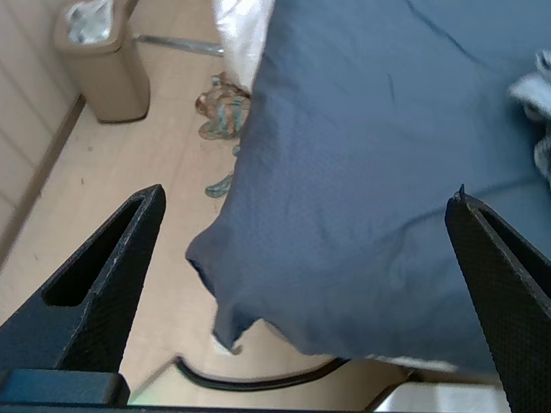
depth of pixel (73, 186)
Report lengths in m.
The camera is separated from pixel (73, 186) by 1.30 m.
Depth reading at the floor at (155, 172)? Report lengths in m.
The distance between the lens and the floor at (155, 172) is 1.33 m.
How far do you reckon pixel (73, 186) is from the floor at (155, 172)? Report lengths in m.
From pixel (73, 186) to the floor at (155, 172) it is 0.29 m.
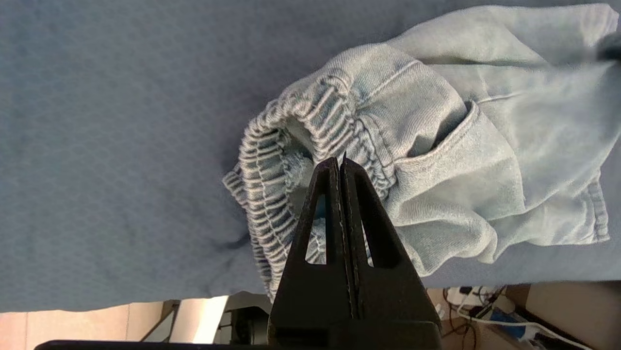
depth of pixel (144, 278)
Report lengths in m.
The camera is separated from pixel (144, 278) by 0.25 m.
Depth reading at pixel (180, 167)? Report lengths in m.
The distance between the lens and pixel (180, 167) is 0.23 m.
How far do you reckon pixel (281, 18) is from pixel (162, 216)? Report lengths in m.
From pixel (281, 18) to pixel (162, 216) it is 0.17 m.
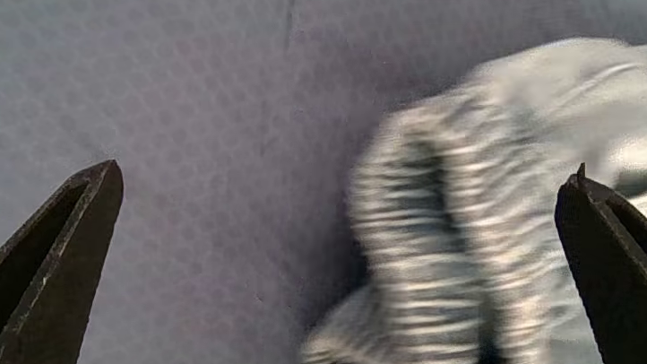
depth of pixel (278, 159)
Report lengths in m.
The camera is separated from pixel (278, 159) by 0.24 m.
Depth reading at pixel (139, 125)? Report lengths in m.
The distance between the lens and pixel (139, 125) is 0.22 m.
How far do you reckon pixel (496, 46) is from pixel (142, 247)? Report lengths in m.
From pixel (496, 46) to pixel (142, 247) it is 0.19 m.
